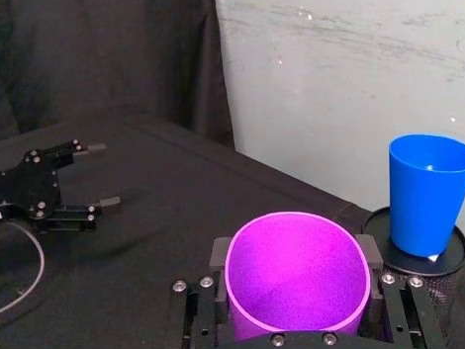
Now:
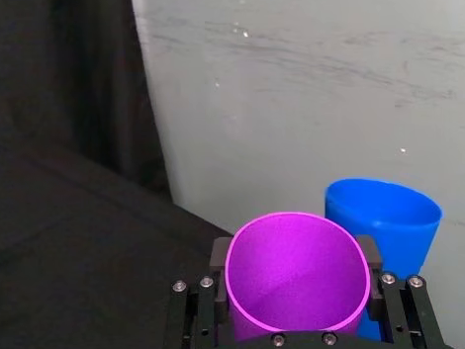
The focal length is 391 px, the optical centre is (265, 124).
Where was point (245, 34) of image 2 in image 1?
[310, 16]
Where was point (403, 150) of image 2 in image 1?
[452, 119]
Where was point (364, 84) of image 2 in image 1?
[419, 61]
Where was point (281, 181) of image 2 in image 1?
[338, 148]
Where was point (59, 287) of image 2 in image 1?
[179, 216]
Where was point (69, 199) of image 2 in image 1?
[170, 155]
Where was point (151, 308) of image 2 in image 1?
hidden
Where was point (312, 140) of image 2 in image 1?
[368, 112]
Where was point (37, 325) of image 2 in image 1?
[170, 239]
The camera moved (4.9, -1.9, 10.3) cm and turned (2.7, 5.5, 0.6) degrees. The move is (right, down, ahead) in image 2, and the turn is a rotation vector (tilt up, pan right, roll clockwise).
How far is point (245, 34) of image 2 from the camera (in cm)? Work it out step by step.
Match in image 1: (310, 16)
Lens distortion: small
With the camera's turn undone = (310, 16) rotated by (-2.7, -5.5, -0.6) degrees = (271, 36)
Shift in x = 271 − 245 = 26 px
Pixels from centre = 271 − 265 = 6 px
Depth = (focal length × move right − pixels from centre × move ahead) / shift = (391 × 4.9 − 6 × 10.3) / 26 = (1915.9 − 61.8) / 26 = 1854.1 / 26 = 71.3 cm
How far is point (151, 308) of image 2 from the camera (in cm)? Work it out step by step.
Match in image 1: hidden, so can't triangulate
Depth by eye ≈ 36.7 cm
